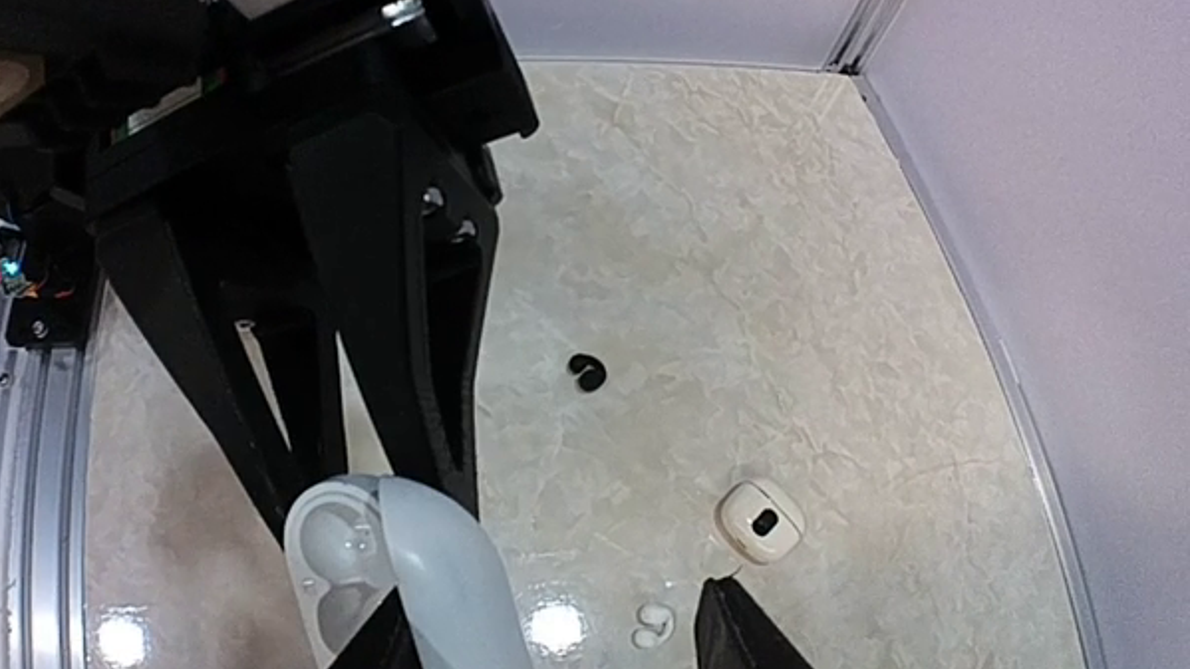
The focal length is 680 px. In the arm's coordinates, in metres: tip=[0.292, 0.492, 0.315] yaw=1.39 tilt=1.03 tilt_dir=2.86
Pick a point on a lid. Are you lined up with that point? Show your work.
Lid: pixel (451, 596)
Going straight down, the gripper lands at: (474, 648)
Offset right in the picture ≈ -0.018 m
Offset up in the picture ≈ 0.002 m
Picture right, in the arm's axes = (cos(yaw), sin(yaw)) = (cos(1.39), sin(1.39)) = (0.180, 0.984)
Picture up, in the arm's axes = (-sin(yaw), cos(yaw)) = (-0.984, 0.180)
Move = offset right × picture right + offset up × picture up = -0.018 × (0.180, 0.984) + 0.002 × (-0.984, 0.180) = (-0.005, -0.017) m
Target = tip + move = (0.292, 0.492) + (-0.005, -0.017) = (0.287, 0.475) m
Length of the move = √((-0.005)² + (-0.017)²) = 0.018 m
Lined up (within 0.02 m)? 0.018 < 0.02, so yes
